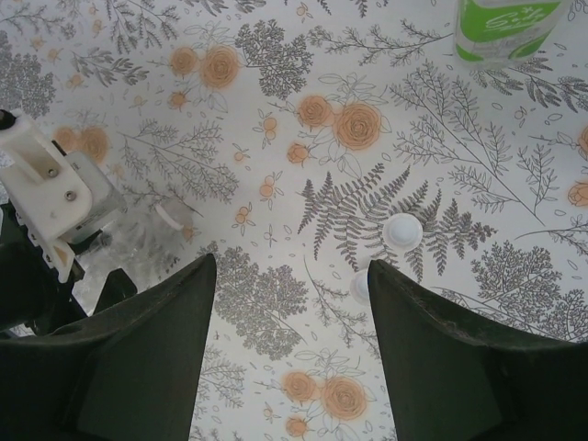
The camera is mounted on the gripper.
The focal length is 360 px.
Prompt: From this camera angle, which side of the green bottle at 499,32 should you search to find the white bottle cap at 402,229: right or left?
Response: left

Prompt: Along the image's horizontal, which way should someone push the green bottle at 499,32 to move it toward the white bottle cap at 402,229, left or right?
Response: left

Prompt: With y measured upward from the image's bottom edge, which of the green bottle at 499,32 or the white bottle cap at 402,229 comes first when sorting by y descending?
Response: the green bottle

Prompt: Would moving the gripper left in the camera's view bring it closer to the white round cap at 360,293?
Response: no

